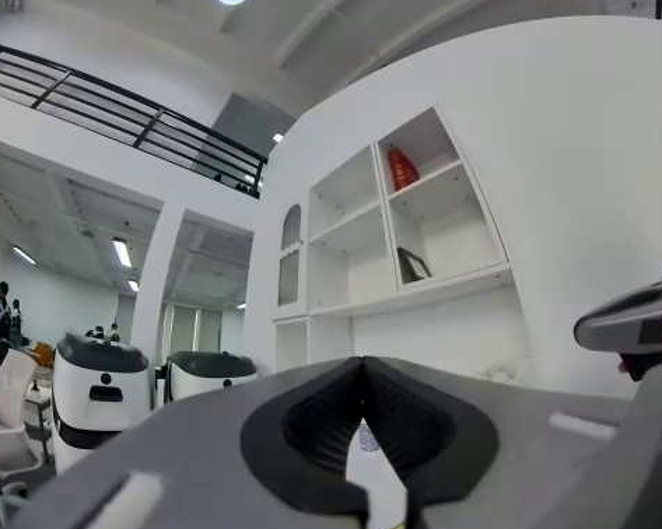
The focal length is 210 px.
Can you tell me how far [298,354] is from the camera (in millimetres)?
1037

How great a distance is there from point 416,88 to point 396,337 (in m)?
1.48

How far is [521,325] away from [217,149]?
3468 mm

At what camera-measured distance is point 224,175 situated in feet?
8.49

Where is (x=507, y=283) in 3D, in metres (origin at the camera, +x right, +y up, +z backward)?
(0.527, -0.064, -0.505)

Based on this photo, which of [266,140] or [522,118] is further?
[266,140]

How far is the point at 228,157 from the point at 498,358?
3644 mm

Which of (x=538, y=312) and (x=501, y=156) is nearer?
(x=538, y=312)

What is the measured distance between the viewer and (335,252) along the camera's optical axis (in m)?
1.04

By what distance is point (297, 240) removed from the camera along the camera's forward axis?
1012 mm

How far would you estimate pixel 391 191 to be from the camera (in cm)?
69.8

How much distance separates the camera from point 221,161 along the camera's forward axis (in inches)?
100.00

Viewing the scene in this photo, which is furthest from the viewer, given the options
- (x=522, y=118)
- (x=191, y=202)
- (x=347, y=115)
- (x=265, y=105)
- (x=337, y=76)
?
(x=337, y=76)

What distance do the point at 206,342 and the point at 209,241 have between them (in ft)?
13.41

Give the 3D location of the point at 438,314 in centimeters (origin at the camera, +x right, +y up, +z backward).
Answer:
(38.1, -18.3, -68.3)

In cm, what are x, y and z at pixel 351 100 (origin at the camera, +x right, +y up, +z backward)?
(15.1, 148.5, -158.8)

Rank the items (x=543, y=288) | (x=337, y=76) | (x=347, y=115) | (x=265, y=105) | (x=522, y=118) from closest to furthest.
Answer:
1. (x=543, y=288)
2. (x=522, y=118)
3. (x=347, y=115)
4. (x=265, y=105)
5. (x=337, y=76)

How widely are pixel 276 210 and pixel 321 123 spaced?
1.00m

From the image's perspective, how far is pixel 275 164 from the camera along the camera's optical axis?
2.59 m

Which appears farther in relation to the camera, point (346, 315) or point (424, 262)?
point (346, 315)

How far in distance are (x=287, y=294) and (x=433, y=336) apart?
0.64 m

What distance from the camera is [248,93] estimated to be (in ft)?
9.73

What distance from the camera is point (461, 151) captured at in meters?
0.48
